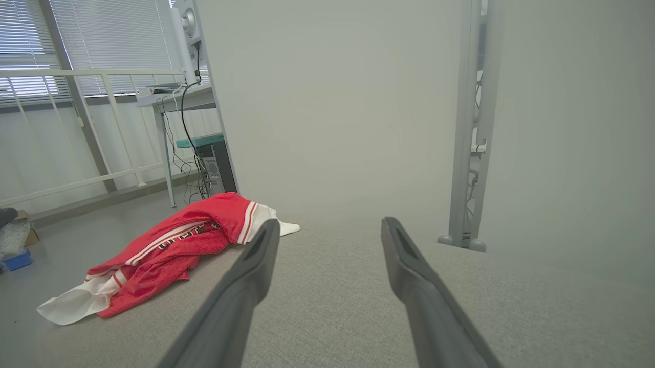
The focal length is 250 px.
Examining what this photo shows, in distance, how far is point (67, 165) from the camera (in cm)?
184.6

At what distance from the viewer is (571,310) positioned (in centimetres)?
26.6

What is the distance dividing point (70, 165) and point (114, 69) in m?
0.817

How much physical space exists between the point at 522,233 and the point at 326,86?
2.081 ft

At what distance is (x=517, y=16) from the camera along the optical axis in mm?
471

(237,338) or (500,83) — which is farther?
(500,83)

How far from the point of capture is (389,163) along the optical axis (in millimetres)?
718

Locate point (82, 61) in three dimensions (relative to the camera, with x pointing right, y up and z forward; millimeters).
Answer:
(-1807, 910, 1816)

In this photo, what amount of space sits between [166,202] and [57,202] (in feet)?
2.440

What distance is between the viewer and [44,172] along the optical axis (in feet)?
5.717

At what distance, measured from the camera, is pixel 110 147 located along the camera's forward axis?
2034 mm

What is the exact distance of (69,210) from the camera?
1.859m

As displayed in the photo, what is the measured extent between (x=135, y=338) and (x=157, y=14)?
8.863 ft

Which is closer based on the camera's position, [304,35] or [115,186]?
[304,35]

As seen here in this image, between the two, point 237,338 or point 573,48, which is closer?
point 237,338

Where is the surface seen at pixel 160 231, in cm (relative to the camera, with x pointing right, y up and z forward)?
(-27.1, -8.0, 41.6)

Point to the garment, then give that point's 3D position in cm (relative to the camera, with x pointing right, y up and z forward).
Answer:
(169, 245), at (-25.0, -10.0, 40.7)

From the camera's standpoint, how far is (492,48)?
1.681ft
